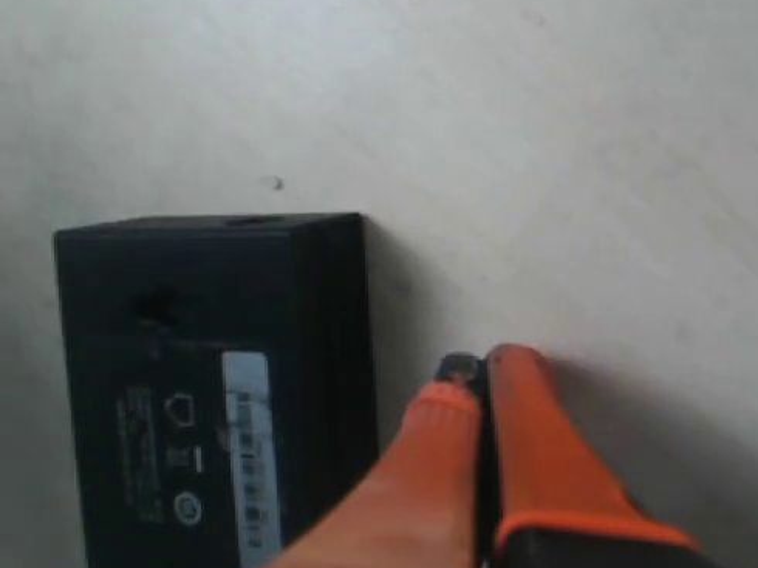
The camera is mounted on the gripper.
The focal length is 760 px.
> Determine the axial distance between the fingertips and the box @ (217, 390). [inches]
0.2 inches
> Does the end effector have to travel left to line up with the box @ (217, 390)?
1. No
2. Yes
2
